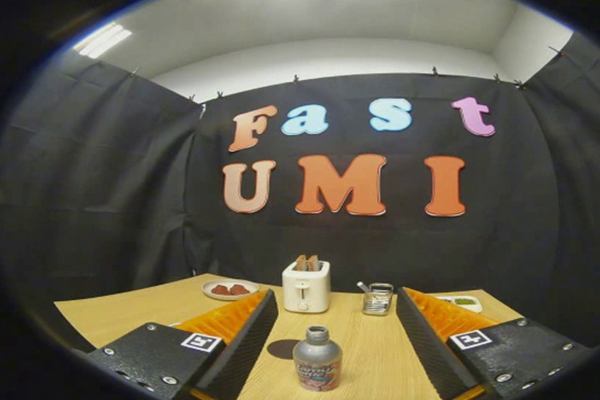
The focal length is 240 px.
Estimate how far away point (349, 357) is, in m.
0.426
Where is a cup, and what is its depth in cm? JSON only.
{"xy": [377, 299], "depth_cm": 66.2}
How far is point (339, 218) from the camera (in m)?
0.965
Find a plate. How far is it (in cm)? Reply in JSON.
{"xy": [210, 293], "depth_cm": 73.5}
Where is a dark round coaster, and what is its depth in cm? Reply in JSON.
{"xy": [283, 348], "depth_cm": 44.6}
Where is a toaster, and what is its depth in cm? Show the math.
Location: (306, 287)
Edge pixels: (282, 286), (330, 286)
Size in pixels = 330 − 282 = 48 px
True size ≈ 14.2 cm
Depth = focal length × true size ÷ size in pixels = 240 × 14.2 ÷ 48 = 71.0 cm
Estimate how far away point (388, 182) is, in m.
0.932
